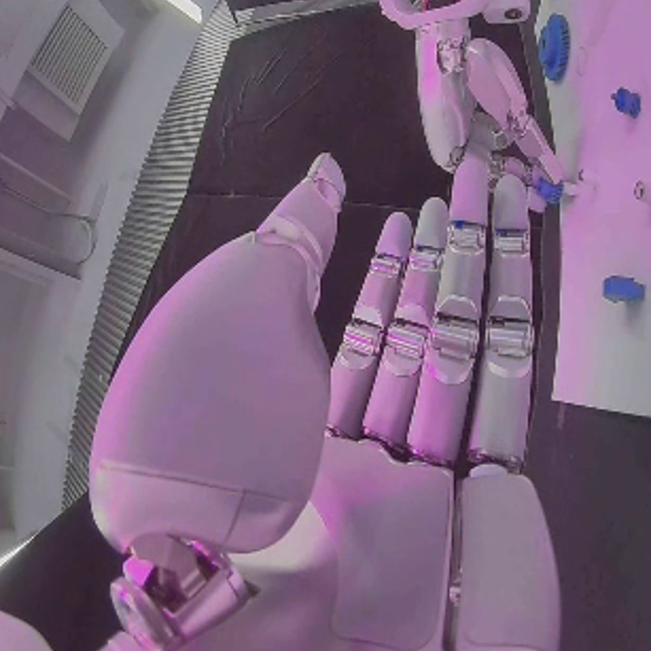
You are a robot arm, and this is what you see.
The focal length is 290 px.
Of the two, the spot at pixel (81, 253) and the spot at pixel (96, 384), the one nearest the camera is the spot at pixel (96, 384).
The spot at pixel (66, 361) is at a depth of 142 centimeters.
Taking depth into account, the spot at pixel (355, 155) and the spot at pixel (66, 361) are 197 centimeters apart.
